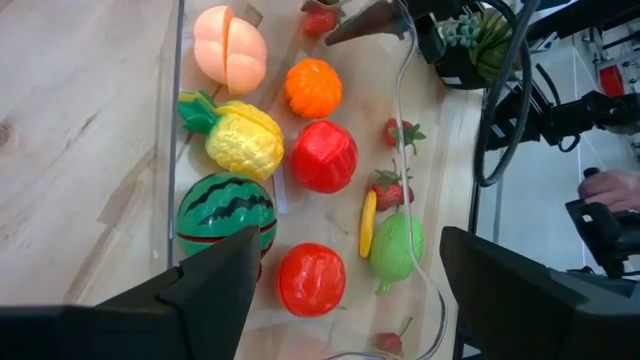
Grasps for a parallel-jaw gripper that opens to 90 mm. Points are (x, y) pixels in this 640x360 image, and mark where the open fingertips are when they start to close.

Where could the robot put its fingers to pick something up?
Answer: [[292, 329], [303, 231]]

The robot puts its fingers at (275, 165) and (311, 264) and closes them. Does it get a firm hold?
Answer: No

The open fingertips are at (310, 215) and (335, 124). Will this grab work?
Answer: Yes

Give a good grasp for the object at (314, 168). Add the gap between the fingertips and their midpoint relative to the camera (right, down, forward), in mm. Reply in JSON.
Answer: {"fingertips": [[298, 115], [333, 206]], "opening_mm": 80, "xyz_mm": [-6, -18, 267]}

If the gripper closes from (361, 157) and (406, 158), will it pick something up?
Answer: No

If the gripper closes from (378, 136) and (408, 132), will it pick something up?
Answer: Yes

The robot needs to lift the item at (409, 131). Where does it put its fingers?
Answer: [[389, 116], [403, 156]]

